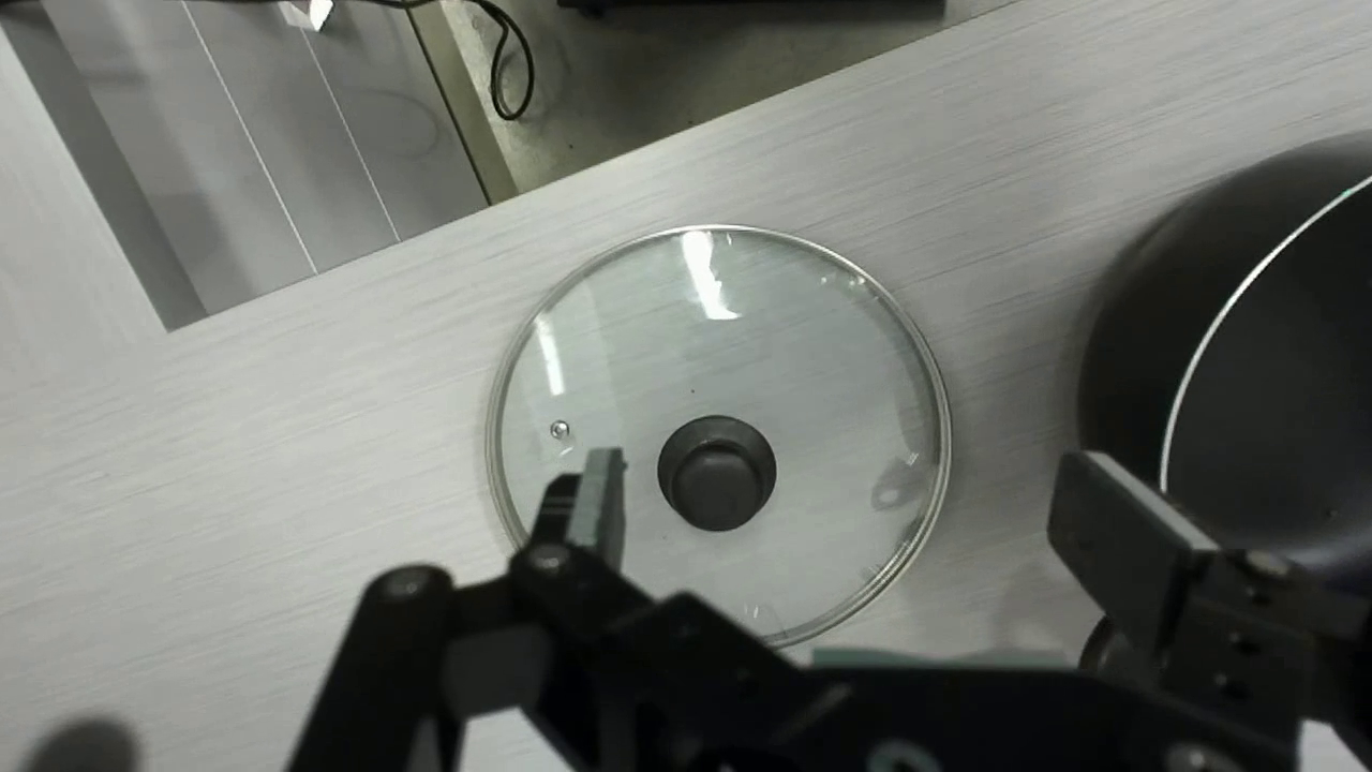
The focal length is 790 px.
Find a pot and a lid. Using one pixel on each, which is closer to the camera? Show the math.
Pot: at (1147, 342), depth: about 32.3 cm
Lid: at (740, 342), depth: about 42.1 cm
Compare the depths: 32.3 < 42.1
Answer: pot
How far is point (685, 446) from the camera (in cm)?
37.7
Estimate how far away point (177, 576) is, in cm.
48.2
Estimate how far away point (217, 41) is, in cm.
71.3
